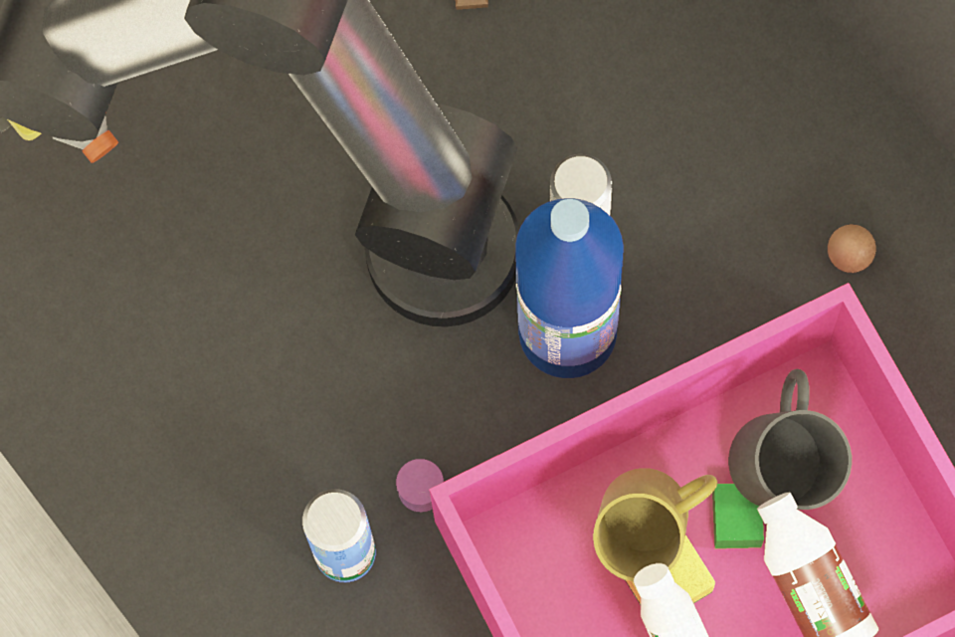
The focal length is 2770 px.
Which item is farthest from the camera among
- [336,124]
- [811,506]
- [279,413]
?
[279,413]

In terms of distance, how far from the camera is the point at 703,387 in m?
2.406

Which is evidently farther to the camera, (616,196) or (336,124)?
(616,196)

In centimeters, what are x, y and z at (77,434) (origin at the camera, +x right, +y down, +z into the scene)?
(-35.7, 10.3, 246.9)

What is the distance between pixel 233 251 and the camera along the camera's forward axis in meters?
2.516

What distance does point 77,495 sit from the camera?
2.452 meters

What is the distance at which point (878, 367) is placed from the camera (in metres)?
2.350

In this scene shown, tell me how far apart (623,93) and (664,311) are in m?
0.213

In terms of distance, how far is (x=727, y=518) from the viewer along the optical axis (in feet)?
7.856

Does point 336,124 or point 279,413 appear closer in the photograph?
point 336,124

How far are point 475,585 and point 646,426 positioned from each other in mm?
224

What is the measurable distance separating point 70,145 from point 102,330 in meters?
0.182

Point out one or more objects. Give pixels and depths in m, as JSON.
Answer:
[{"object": "bottle", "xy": [812, 574], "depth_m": 2.259}, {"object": "can", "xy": [339, 534], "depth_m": 2.298}]

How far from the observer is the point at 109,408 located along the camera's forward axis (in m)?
2.475

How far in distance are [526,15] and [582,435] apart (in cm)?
44.4

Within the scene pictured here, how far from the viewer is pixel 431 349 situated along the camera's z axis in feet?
8.148

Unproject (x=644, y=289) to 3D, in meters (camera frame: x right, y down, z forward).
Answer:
(0.150, -0.026, 2.495)

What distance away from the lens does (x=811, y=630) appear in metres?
2.270
